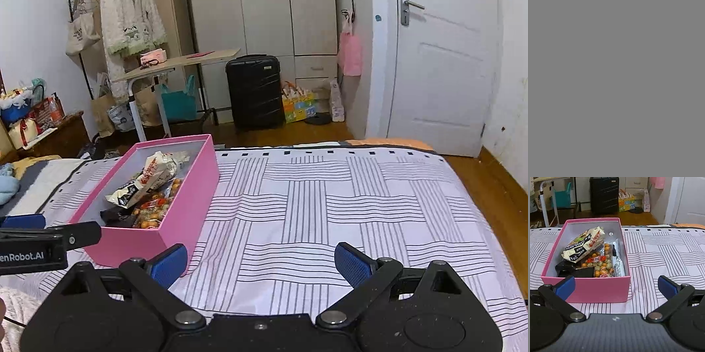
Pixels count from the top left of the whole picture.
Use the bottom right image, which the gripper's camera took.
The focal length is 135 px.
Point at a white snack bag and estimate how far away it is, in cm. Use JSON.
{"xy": [584, 247], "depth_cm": 36.8}
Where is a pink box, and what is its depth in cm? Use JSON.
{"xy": [586, 293], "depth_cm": 29.1}
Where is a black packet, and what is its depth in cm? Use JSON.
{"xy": [575, 272], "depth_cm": 34.0}
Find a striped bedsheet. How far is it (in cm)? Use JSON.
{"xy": [676, 250], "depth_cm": 50.3}
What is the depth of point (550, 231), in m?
0.599
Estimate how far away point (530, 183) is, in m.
1.079
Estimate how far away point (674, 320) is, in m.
0.053
